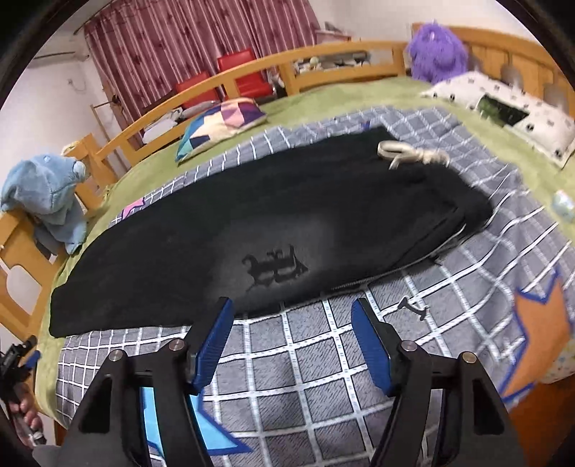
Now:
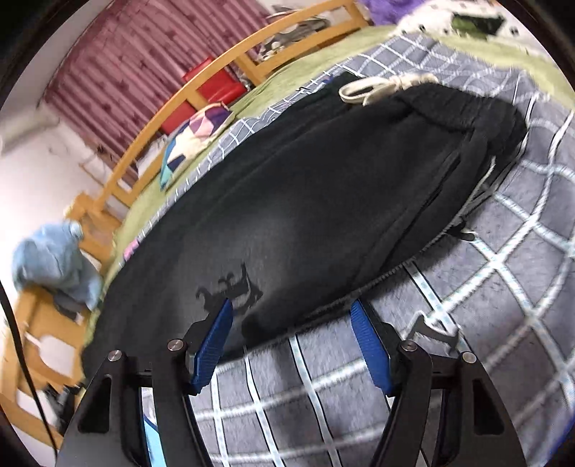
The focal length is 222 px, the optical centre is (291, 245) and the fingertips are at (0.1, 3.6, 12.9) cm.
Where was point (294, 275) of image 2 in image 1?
[333, 262]
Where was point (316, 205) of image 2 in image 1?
[351, 222]
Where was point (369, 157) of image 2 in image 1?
[388, 201]
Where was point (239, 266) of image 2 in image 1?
[288, 246]
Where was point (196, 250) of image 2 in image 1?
[245, 225]
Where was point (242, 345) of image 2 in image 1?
[279, 301]
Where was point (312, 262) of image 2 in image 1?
[347, 255]
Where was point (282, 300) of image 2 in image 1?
[322, 276]
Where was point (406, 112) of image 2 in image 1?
[420, 180]
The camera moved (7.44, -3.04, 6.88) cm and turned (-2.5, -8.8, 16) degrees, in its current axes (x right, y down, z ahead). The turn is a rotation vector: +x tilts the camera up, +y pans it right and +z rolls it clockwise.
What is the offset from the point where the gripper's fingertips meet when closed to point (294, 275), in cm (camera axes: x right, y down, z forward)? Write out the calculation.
Same point in image 1: (333, 262)
Lens distortion: small
Corrected for the turn = (333, 262) rotated by (2.5, 8.8, -16) degrees = (371, 235)
Parallax in x = 371 - 294 = 77 px
Pixels from centre = 371 - 291 = 80 px
Depth = (focal length * move right - pixels from centre * move ahead) / parallax = (222 * 7.44 - 80 * 6.88) / 77 = (1651.68 - 550.4) / 77 = 1101.28 / 77 = 14.3 cm
Right of the camera = (x - centre x) * depth / focal length = (294 - 291) * 14.3 / 222 = 0.2 cm
Down from the camera = (y - centre y) * depth / focal length = (275 - 245) * 14.3 / 222 = 1.9 cm
Offset = (right, down, depth) - fingertips = (0.2, 1.9, 14.3) - (0.1, 3.6, 12.9) = (0.1, -1.7, 1.4) cm
Between the fingers? no
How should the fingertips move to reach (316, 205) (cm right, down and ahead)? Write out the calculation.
Same point in image 1: (351, 222)
Lens distortion: small
Corrected for the turn = (351, 222) rotated by (2.5, 8.8, -16) degrees = (379, 189)
Parallax in x = 379 - 316 = 63 px
Pixels from centre = 379 - 291 = 88 px
Depth = (focal length * move right - pixels from centre * move ahead) / parallax = (222 * 7.44 - 88 * 6.88) / 63 = (1651.68 - 605.44) / 63 = 1046.24 / 63 = 16.6 cm
Right of the camera = (x - centre x) * depth / focal length = (316 - 291) * 16.6 / 222 = 1.9 cm
Down from the camera = (y - centre y) * depth / focal length = (205 - 245) * 16.6 / 222 = -3.0 cm
Offset = (right, down, depth) - fingertips = (1.9, -3.0, 16.6) - (0.1, 3.6, 12.9) = (1.8, -6.6, 3.7) cm
Between the fingers? no
